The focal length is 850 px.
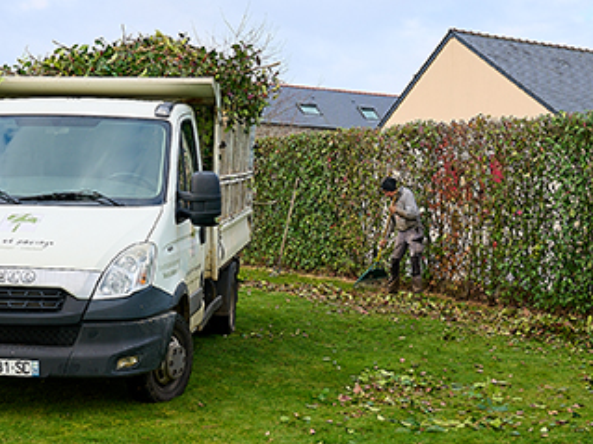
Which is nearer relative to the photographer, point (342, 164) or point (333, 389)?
point (333, 389)

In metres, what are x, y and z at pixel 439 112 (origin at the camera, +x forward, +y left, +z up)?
(31.86, -5.22, 4.00)

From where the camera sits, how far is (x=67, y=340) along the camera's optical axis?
19.4 feet

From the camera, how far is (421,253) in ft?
46.0

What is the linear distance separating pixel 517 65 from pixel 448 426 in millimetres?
23702

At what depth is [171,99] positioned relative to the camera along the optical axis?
26.9 ft

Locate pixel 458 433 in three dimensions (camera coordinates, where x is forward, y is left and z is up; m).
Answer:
(6.24, -1.19, -1.56)

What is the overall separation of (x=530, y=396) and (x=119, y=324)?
12.4 ft

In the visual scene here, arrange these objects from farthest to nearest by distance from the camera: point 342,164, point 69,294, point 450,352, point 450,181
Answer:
point 342,164, point 450,181, point 450,352, point 69,294

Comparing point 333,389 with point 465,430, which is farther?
point 333,389

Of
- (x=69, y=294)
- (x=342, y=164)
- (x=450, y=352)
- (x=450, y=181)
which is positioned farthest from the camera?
(x=342, y=164)

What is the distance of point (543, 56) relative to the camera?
29.8 meters

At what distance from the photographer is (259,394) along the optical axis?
719 centimetres

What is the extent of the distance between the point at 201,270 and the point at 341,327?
3472 millimetres

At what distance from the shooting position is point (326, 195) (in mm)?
16769

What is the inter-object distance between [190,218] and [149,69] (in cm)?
274

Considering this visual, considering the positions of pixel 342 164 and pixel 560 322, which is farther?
pixel 342 164

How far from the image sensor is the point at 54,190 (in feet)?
21.7

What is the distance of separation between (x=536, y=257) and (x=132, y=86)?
6.78 metres

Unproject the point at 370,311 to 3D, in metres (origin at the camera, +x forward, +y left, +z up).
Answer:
(12.64, -1.10, -1.33)

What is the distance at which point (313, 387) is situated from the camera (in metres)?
7.57

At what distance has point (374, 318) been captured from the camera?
39.1 ft

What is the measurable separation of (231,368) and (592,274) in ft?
18.3
